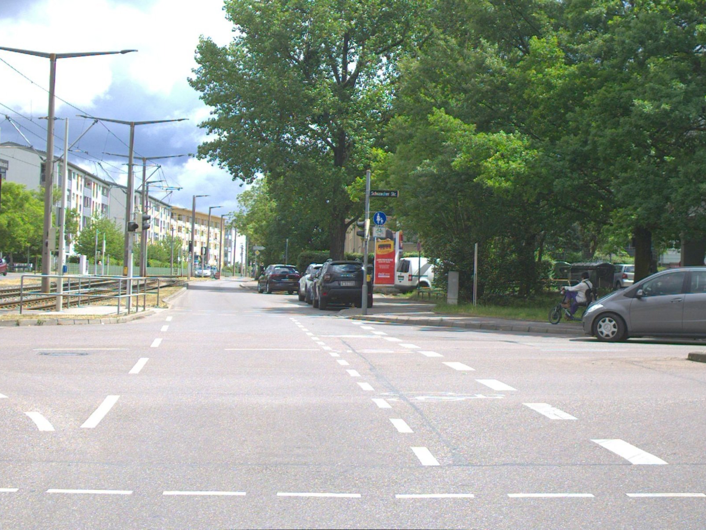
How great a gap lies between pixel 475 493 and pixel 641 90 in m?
33.0

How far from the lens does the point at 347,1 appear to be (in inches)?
3119

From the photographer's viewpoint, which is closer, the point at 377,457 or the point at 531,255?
the point at 377,457

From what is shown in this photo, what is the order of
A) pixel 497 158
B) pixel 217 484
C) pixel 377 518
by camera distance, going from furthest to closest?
pixel 497 158
pixel 217 484
pixel 377 518

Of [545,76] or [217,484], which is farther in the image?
[545,76]

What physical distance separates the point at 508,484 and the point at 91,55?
5297cm

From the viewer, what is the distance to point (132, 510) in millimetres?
8744

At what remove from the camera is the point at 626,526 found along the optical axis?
8385 millimetres

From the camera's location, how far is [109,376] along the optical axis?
1793cm

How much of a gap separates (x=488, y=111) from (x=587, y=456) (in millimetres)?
38083

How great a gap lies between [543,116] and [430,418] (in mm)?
31640

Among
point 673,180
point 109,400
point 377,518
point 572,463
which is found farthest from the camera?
point 673,180

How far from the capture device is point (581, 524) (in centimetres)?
829

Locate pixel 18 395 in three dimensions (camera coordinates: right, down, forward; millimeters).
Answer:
(-3387, 1316, 15272)

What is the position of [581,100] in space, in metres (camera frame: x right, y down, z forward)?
(6.55, -4.68, 43.39)

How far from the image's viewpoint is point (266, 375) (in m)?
18.5

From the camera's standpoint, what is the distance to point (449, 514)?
8.69 m

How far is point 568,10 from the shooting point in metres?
47.2

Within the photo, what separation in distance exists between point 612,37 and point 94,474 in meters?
34.7

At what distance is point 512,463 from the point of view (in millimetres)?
10772

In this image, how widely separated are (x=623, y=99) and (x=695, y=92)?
5.88 m

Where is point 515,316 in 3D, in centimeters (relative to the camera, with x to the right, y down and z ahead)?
(431, 137, 4027)

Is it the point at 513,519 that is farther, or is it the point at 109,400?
the point at 109,400
